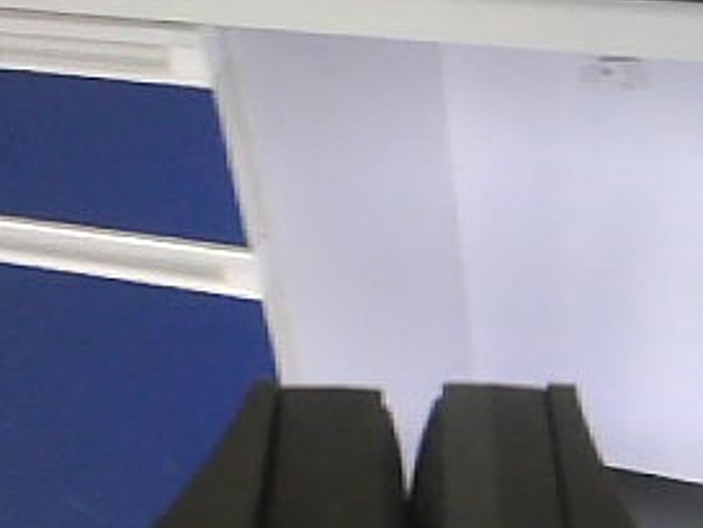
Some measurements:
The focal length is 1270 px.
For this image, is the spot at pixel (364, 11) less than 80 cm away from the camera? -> yep
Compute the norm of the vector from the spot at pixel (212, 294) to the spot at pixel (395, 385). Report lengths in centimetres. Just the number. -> 28
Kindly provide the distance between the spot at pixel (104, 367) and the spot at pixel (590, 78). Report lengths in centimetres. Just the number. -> 45
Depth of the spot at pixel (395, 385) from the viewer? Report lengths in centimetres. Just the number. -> 103
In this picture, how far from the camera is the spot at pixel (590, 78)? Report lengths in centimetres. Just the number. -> 102
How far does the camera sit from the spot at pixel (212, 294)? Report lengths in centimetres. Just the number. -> 78
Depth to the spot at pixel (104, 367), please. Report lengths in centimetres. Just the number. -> 86
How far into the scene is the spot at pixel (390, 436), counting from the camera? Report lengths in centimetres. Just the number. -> 11
